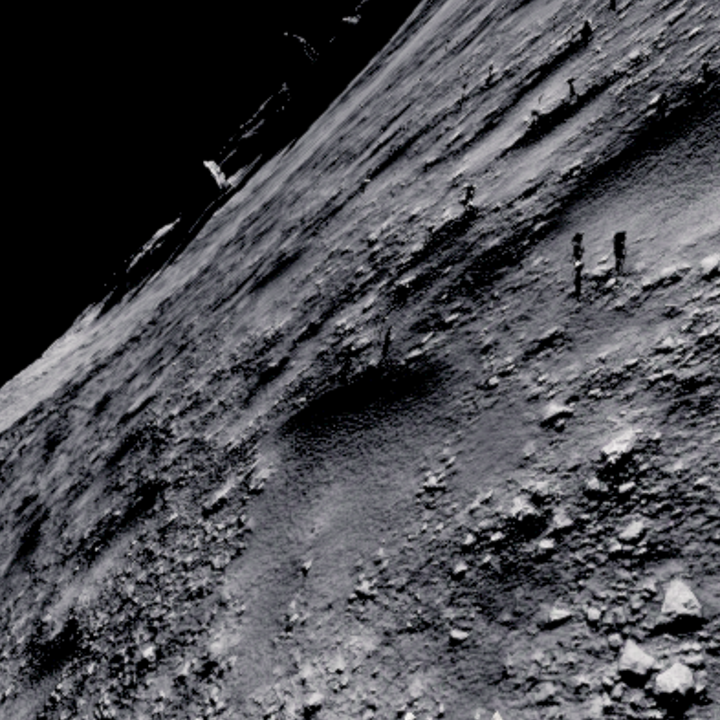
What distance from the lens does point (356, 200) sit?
19.6 ft

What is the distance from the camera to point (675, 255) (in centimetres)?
162

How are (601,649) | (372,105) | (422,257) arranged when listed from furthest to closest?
(372,105) → (422,257) → (601,649)

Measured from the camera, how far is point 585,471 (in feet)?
4.30

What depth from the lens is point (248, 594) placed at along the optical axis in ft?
7.20

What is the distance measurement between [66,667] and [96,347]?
24.4 m

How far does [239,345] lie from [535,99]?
3.13m

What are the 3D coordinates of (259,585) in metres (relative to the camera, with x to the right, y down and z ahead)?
(-0.37, 0.85, 2.18)

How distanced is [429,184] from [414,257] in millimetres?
1134

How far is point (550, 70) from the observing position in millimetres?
4024

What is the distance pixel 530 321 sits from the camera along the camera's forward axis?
1.97 meters

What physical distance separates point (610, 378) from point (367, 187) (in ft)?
16.0

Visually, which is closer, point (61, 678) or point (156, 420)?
point (61, 678)

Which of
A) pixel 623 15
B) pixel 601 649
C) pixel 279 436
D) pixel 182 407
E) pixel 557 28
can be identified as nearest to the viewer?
pixel 601 649

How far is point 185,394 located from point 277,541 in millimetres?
3760

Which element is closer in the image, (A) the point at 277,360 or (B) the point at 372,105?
(A) the point at 277,360

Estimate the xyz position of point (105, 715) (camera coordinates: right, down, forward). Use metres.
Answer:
(-1.05, 1.49, 2.44)

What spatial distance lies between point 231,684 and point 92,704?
118cm

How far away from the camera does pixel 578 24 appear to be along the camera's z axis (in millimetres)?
4328

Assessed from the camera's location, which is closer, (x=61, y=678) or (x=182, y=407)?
(x=61, y=678)

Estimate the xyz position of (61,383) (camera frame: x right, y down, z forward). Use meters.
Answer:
(-10.71, 1.07, 23.28)

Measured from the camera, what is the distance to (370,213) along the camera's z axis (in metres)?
5.08

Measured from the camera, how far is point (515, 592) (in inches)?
48.2
